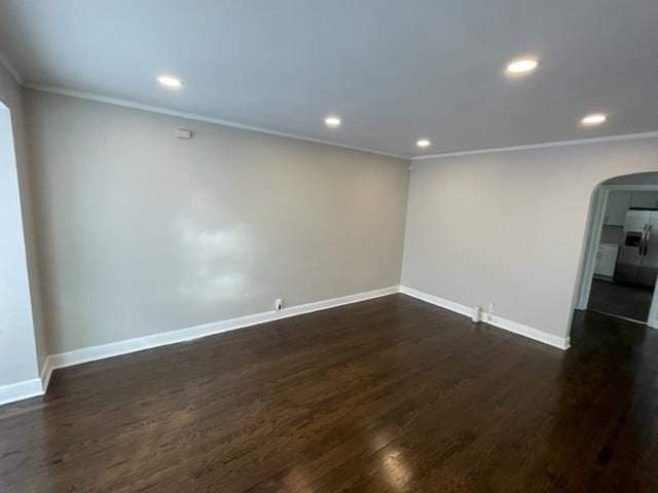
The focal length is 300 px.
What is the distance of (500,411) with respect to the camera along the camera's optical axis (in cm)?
255

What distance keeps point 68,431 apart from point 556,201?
17.2 feet

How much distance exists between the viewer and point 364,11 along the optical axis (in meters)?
1.34

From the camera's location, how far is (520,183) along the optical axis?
4.04 m

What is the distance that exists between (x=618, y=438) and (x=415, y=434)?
5.08ft

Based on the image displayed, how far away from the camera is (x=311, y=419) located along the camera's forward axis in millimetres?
2344

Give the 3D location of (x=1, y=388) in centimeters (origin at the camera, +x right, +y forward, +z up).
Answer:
(-253, 233, -110)

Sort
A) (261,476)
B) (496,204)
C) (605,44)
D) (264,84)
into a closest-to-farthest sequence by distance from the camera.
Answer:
1. (605,44)
2. (261,476)
3. (264,84)
4. (496,204)

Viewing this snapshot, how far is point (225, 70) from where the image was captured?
6.77 feet

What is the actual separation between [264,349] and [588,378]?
341 centimetres

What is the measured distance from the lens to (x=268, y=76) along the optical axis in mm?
2125

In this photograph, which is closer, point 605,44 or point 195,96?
point 605,44

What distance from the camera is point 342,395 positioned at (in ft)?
8.70

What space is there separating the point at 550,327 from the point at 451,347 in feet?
4.47

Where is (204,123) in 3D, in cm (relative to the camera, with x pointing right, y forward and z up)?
(-137, 331, 135)

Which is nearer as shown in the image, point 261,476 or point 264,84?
point 261,476

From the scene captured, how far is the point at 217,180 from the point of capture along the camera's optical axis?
3471mm

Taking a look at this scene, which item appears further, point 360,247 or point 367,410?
point 360,247

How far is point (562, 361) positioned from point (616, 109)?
2.65 m

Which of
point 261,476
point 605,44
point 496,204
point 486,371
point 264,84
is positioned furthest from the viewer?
point 496,204

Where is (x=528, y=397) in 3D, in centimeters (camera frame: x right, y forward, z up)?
(183, 275, -138)

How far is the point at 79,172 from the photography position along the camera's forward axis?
2.75 m

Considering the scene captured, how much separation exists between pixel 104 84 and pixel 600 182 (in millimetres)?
5017
